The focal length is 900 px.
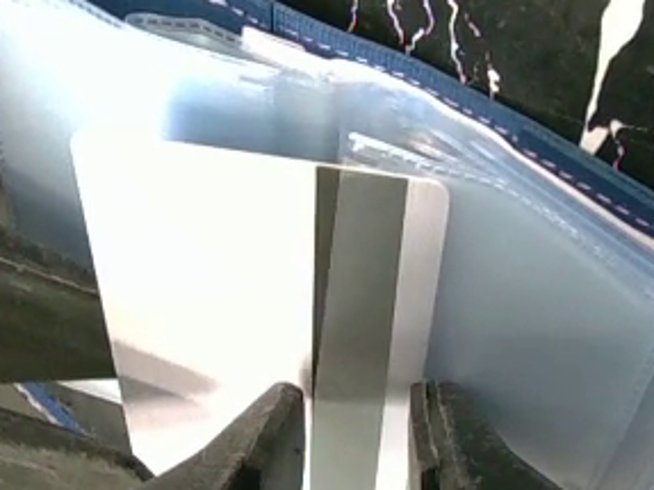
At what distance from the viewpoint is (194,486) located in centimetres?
9.5

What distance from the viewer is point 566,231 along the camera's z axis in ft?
0.37

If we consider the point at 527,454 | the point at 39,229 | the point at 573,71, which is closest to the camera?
the point at 573,71

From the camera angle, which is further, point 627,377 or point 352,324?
point 352,324

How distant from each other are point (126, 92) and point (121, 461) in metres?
0.06

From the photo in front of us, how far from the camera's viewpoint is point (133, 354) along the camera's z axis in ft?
0.52

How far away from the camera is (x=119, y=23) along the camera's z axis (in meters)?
0.14

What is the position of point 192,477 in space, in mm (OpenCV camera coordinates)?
(-15, 26, 99)

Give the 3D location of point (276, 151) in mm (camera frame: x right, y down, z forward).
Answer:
(-7, -14, 140)

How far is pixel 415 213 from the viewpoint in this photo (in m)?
0.13

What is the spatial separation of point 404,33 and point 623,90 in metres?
0.04

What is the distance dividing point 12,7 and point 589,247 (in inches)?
3.82

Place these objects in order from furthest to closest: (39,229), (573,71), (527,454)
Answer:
(39,229) → (527,454) → (573,71)

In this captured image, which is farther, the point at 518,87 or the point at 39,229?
the point at 39,229

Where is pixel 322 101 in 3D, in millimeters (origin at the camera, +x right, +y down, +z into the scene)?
(0, -21, 133)

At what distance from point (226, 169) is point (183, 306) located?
30mm

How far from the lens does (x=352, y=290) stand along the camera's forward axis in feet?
0.46

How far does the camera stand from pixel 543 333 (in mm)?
123

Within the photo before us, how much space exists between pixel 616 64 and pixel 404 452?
8.0 centimetres

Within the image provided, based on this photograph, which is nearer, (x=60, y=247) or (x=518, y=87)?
(x=518, y=87)

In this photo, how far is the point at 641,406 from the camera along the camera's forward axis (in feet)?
0.38

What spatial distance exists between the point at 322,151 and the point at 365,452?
0.189 ft

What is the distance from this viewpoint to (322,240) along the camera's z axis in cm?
13.6
